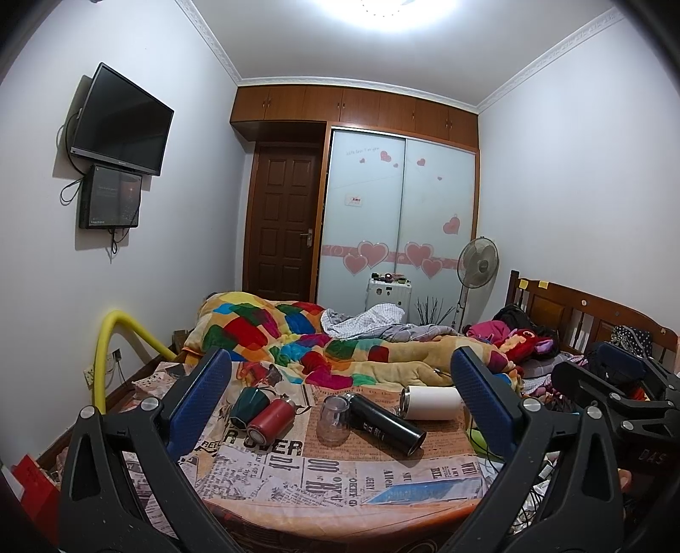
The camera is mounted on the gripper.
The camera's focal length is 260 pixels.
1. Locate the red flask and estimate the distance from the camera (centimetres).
(270, 418), 45.5cm
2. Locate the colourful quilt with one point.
(297, 336)
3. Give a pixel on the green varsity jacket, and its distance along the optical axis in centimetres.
This image doesn't seem to have a green varsity jacket in it.
